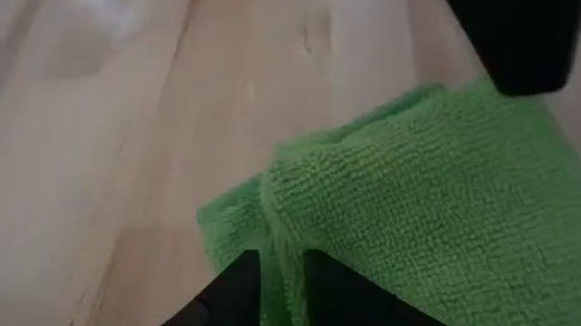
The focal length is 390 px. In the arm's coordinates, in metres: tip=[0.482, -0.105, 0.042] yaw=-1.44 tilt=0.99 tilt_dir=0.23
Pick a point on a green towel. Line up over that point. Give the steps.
Green towel: at (436, 192)
Going straight down, the gripper lands at: (289, 279)
Offset right in the image ≈ 0.047 m
Offset up in the image ≈ 0.024 m
Image right, in the arm's axes = (cos(yaw), sin(yaw)) = (cos(-1.44), sin(-1.44)) = (0.130, -0.991)
Image up, in the arm's axes = (-sin(yaw), cos(yaw)) = (0.991, 0.130)
Move = offset right · image right + offset up · image up = 0.047 · (0.130, -0.991) + 0.024 · (0.991, 0.130) = (0.030, -0.043) m
Goal = tip + move = (0.482, -0.105) + (0.030, -0.043) = (0.512, -0.148) m
Length of the move = √(0.030² + (-0.043)²) = 0.052 m
Lined up already (within 0.02 m)? 0.052 ≥ 0.02, so no
